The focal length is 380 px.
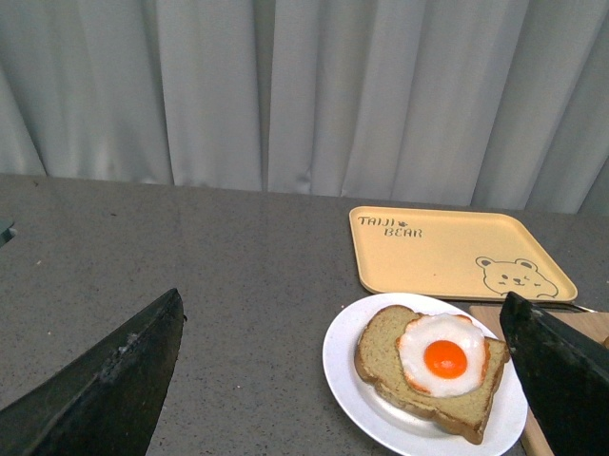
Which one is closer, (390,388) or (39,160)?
(390,388)

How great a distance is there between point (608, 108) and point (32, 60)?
0.98 meters

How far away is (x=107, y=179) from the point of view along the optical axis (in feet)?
2.51

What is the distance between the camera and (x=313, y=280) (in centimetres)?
53.3

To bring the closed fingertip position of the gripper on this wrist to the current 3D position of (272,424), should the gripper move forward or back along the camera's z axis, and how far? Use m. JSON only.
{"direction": "forward", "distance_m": 0.251}

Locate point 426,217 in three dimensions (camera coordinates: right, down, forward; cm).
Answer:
(22.6, -3.1, 69.7)

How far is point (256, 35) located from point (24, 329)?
519mm

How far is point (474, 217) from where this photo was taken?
0.70 m

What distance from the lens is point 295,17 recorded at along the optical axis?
56.3 cm

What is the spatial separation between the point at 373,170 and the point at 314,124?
140 millimetres

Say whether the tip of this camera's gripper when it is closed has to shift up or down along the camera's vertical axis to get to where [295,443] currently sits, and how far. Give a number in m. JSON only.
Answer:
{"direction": "down", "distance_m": 0.170}

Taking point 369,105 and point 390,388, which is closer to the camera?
point 390,388

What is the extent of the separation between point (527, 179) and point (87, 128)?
2.738ft

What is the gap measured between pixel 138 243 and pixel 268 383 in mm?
322

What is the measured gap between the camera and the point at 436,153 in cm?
69.0

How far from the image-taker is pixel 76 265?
1.740 feet

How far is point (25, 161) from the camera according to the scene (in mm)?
737

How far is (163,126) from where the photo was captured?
0.71 meters

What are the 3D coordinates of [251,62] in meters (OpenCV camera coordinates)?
(-0.084, -0.278, 0.612)

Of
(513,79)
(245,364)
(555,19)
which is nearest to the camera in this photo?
(245,364)

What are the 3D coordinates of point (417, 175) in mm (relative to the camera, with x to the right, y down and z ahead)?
(215, -111, 719)

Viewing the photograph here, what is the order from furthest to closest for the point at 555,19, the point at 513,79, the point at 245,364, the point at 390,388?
the point at 513,79 > the point at 555,19 > the point at 245,364 > the point at 390,388

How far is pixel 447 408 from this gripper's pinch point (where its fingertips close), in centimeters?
30.5

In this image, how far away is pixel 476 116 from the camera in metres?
0.64

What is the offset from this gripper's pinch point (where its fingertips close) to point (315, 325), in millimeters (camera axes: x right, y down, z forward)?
(4, 93, 360)

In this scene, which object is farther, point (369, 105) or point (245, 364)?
point (369, 105)

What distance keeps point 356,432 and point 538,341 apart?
1.024ft
